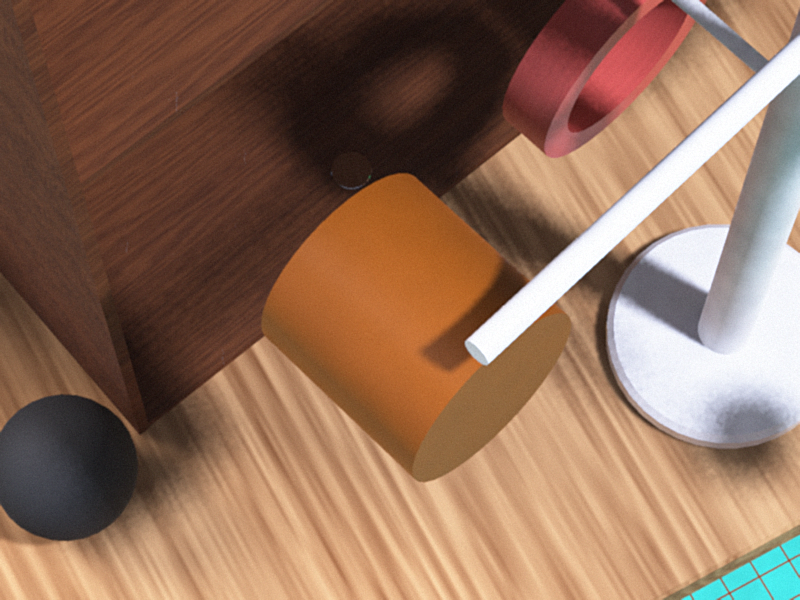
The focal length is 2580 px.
Which one is closer up, the mug at (409,325) or the ball at (66,467)? Answer in a sentence.
Of the two, the mug at (409,325) and the ball at (66,467), the one nearest the camera is the mug.
Where along the depth axis is the spot at (344,106), counting from the camera in metres? Answer in a sentence.
The distance from the camera to the spot at (344,106) comes out to 1.27m.
Taking depth into account, what's the distance between the mug at (409,325) and the ball at (66,467) in metres? Answer in a sentence.
The actual distance between the mug at (409,325) and the ball at (66,467) is close to 0.30m.
what is distance of the spot at (423,36) to the camera
Answer in metres. Answer in a sentence.
The picture puts the spot at (423,36) at a depth of 1.28m.
Measure the spot at (668,363) to the spot at (344,106), straight line. Answer in metres. Answer in a sentence.
The direct distance between the spot at (668,363) and the spot at (344,106) works out to 0.21m.
How far away does the spot at (105,371) sit from the point where this was shot in metres? Answer in a sentence.
The spot at (105,371) lies at roughly 1.17m from the camera.
